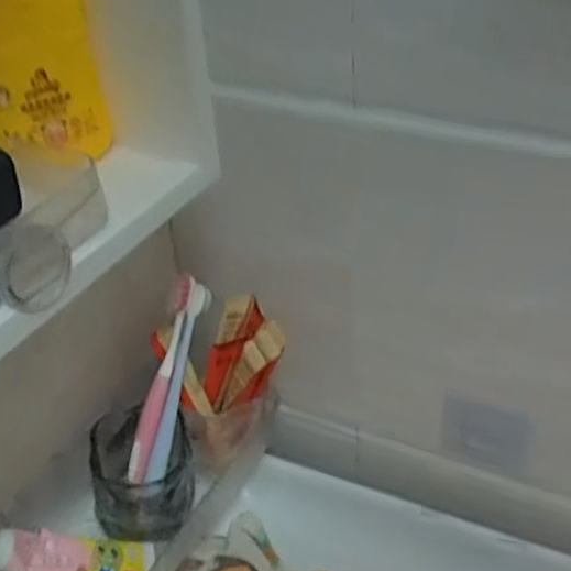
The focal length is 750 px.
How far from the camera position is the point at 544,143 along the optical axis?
418mm

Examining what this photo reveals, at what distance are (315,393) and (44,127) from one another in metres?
0.344

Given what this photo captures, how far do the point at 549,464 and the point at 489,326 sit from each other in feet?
0.431

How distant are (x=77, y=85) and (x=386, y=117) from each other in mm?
184

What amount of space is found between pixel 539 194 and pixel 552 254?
0.048 m

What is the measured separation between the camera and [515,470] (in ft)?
1.888

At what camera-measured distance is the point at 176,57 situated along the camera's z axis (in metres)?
0.401

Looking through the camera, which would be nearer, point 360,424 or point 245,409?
point 245,409

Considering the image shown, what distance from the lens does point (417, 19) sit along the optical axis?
41.8cm

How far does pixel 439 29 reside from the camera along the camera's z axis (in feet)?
1.375

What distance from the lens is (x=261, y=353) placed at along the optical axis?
54.6 centimetres

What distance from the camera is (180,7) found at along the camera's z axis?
380 mm

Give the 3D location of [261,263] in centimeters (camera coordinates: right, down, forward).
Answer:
(-1.8, -1.7, 58.3)

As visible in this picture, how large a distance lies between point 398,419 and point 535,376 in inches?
5.21

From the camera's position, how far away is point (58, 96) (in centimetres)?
40.3

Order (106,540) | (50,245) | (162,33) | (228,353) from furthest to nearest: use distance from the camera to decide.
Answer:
(228,353), (106,540), (162,33), (50,245)

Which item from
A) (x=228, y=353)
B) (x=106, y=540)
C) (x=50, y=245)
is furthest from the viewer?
(x=228, y=353)

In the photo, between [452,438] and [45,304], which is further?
[452,438]

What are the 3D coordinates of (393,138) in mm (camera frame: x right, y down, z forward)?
(69, -94, 473)

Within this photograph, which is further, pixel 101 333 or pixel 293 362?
pixel 293 362

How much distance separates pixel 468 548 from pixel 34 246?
0.426 m

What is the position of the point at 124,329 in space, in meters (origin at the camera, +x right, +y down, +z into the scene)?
(-0.124, 0.034, 0.591)

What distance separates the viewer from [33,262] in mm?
330
